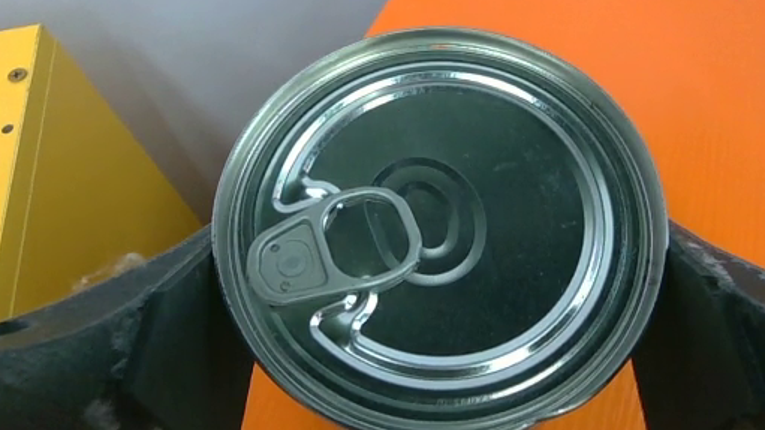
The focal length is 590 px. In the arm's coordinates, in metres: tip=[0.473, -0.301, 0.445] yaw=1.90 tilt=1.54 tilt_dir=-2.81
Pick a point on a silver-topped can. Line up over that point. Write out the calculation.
Silver-topped can: pixel (437, 231)
Where the gripper would land: (444, 207)
Gap right in the image ≈ 0.000 m
Gap up in the image ≈ -0.025 m
Image right, in the arm's axes = (cos(yaw), sin(yaw)) = (cos(1.90), sin(1.90)) = (-0.323, 0.946)
Image up, in the arm's axes = (-sin(yaw), cos(yaw)) = (-0.946, -0.323)
Move = gap right × image right + gap up × image up = 0.000 × (-0.323, 0.946) + (-0.025) × (-0.946, -0.323) = (0.024, 0.008) m
New position = tip + move = (0.473, -0.301) + (0.024, 0.008) = (0.497, -0.293) m
Distance to move = √(0.024² + 0.008²) = 0.025 m
Lined up before moving (within 0.02 m)? 0.025 ≥ 0.02, so no
